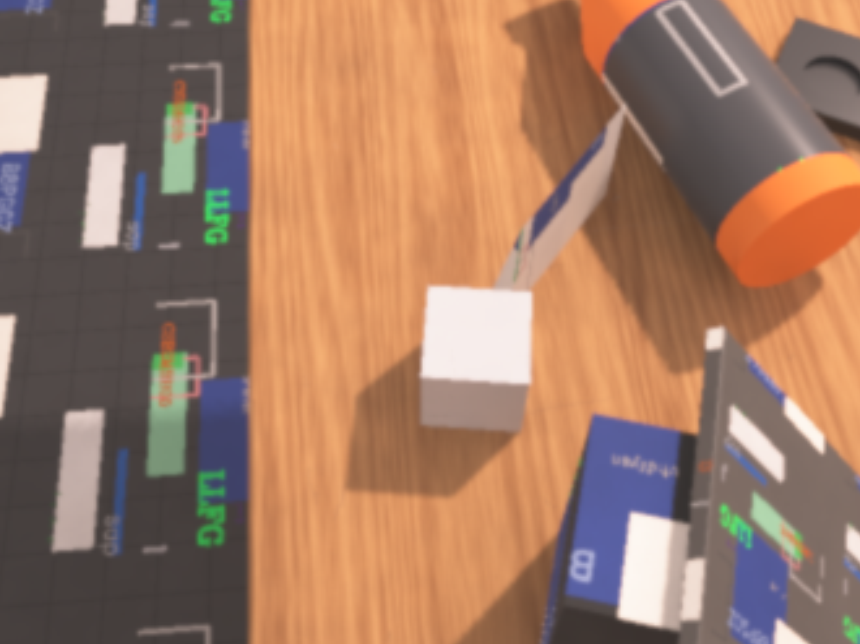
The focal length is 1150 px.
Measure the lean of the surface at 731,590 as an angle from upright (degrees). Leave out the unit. 40
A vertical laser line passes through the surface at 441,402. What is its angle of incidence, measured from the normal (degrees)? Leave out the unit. 90
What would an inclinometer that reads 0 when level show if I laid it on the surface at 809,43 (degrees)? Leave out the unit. 1
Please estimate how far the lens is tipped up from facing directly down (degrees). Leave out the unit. 31
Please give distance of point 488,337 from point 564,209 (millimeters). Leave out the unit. 66
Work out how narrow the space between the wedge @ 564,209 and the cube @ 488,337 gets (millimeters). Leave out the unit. 12
